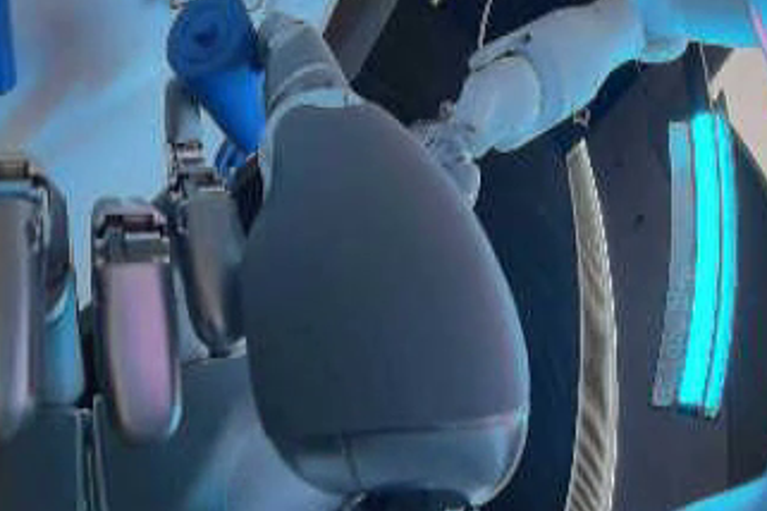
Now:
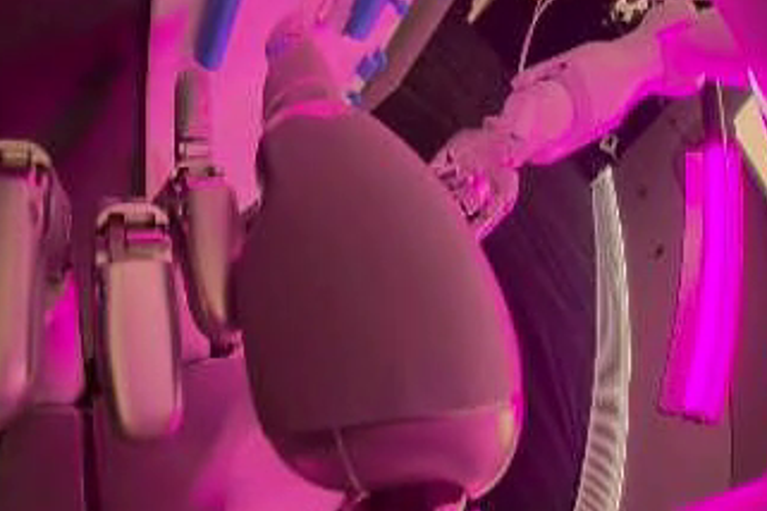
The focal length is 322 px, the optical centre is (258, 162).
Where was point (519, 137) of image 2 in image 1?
[481, 121]
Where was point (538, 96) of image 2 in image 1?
[501, 74]
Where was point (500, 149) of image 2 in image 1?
[457, 136]
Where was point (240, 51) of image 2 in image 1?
[66, 54]
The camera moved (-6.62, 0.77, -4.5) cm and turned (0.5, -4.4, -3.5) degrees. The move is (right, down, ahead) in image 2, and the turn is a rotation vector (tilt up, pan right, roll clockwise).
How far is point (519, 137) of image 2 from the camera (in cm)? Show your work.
Match in image 1: (481, 121)
Lens distortion: too large to triangulate
Depth ≈ 34.2 cm
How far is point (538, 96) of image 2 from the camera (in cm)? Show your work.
Match in image 1: (501, 74)
Lens distortion: too large to triangulate
Depth ≈ 32.9 cm
